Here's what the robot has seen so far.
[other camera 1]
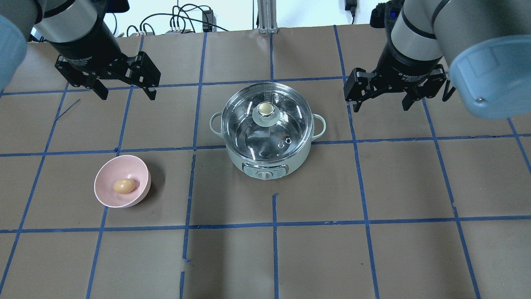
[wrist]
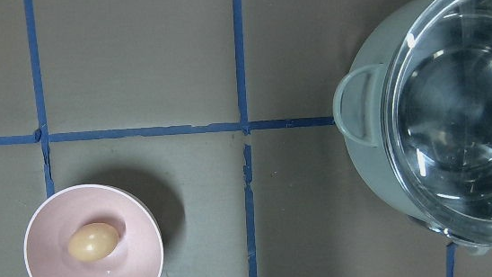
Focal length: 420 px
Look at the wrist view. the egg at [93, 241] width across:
5.7cm
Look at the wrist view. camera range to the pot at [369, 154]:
39.8cm
